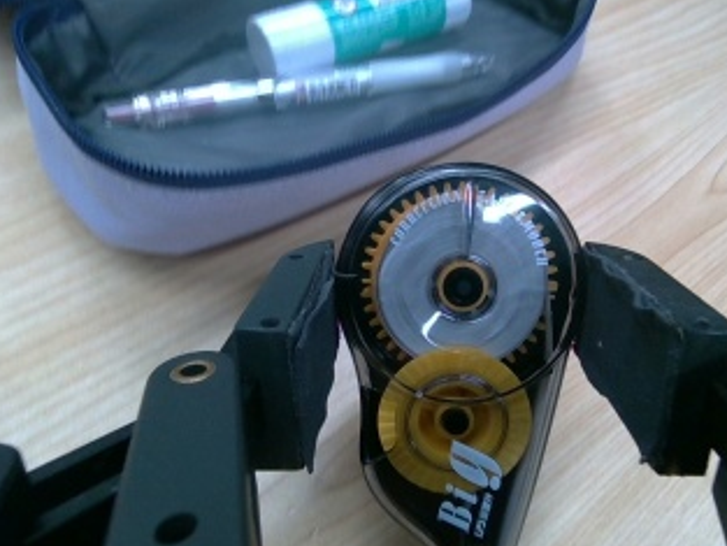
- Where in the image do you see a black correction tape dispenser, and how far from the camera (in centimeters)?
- (456,345), 8.6 cm
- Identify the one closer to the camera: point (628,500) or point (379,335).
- point (379,335)
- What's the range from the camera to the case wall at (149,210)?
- 13.4 cm
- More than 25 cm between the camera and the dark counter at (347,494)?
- not visible
